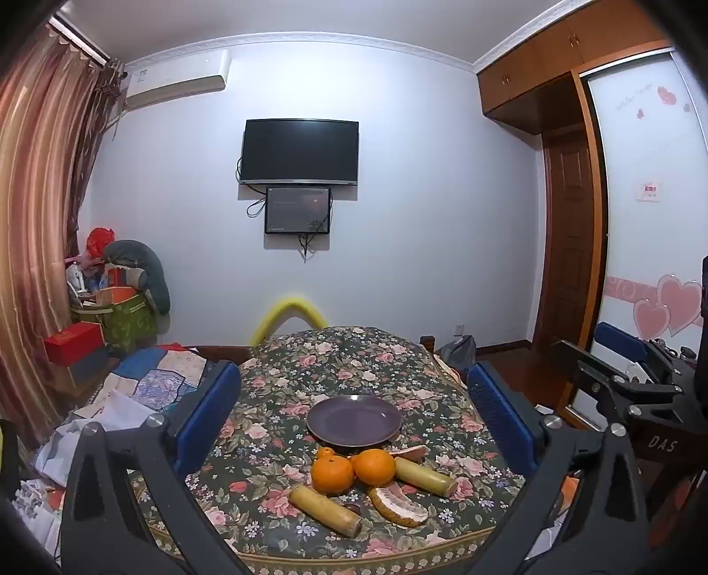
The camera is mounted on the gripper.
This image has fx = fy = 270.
the point at (405, 202) distance from lens	176 centimetres
estimated 3D distance, the point at (444, 239) to the point at (405, 202)	39 centimetres
the point at (444, 239) depth from viewpoint	186 centimetres
depth of the point at (446, 132)	172 centimetres
the point at (334, 221) z-depth	169 centimetres
sensor-to-point at (356, 360) distance	82 centimetres
the point at (308, 449) camera depth	42 centimetres
the point at (394, 427) z distance from camera	48 centimetres
